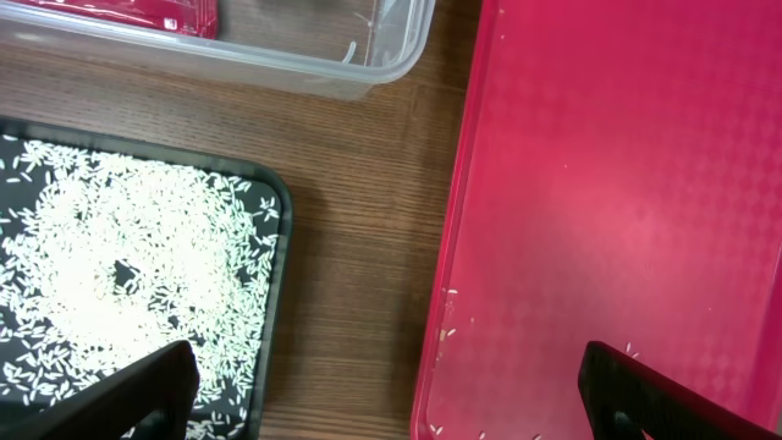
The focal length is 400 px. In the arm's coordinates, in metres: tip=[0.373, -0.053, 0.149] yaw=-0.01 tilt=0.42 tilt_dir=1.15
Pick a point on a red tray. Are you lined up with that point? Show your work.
Red tray: at (612, 236)
Spot straight below the gripper: (345, 256)
Gap right in the image ≈ 0.192 m
Gap up in the image ≈ 0.011 m
Image right, in the arm's axes = (cos(yaw), sin(yaw)) = (cos(-0.01), sin(-0.01)) = (1.000, -0.010)
Image up, in the arm's axes = (-sin(yaw), cos(yaw)) = (0.010, 1.000)
Move = gap right × image right + gap up × image up = 0.192 × (1.000, -0.010) + 0.011 × (0.010, 1.000) = (0.192, 0.009) m
Goal = tip + move = (0.373, -0.053) + (0.192, 0.009) = (0.565, -0.044) m
Distance to move = √(0.192² + 0.009²) = 0.192 m
Lined up (within 0.02 m)? 0.192 ≥ 0.02, so no
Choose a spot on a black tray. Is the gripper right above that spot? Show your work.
Black tray: at (28, 130)
Spot straight below the gripper: (345, 256)
Gap right in the image ≈ -0.170 m
Gap up in the image ≈ 0.073 m
Image right, in the arm's axes = (cos(yaw), sin(yaw)) = (cos(-0.01), sin(-0.01)) = (1.000, -0.010)
Image up, in the arm's axes = (-sin(yaw), cos(yaw)) = (0.010, 1.000)
Move = gap right × image right + gap up × image up = -0.170 × (1.000, -0.010) + 0.073 × (0.010, 1.000) = (-0.169, 0.075) m
Goal = tip + move = (0.373, -0.053) + (-0.169, 0.075) = (0.204, 0.022) m
Distance to move = √((-0.169)² + 0.075²) = 0.185 m
Lined up (within 0.02 m)? 0.185 ≥ 0.02, so no
